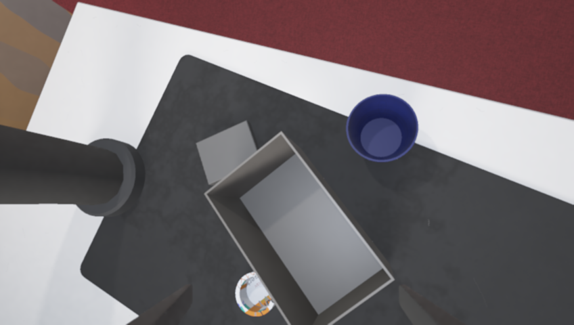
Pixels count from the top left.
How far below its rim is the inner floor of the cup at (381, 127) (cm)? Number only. 4.1
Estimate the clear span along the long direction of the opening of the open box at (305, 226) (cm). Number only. 13.8
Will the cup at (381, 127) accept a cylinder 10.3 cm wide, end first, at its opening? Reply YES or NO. NO
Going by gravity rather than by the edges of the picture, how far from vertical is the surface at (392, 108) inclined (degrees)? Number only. 14
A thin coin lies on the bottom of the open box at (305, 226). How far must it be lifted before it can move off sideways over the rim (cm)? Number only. 7.5
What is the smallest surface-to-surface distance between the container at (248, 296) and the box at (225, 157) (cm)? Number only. 9.9
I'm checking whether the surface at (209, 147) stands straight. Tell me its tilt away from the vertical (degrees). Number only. 90
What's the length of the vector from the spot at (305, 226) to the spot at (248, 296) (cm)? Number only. 9.0
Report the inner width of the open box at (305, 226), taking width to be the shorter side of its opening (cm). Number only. 8.1
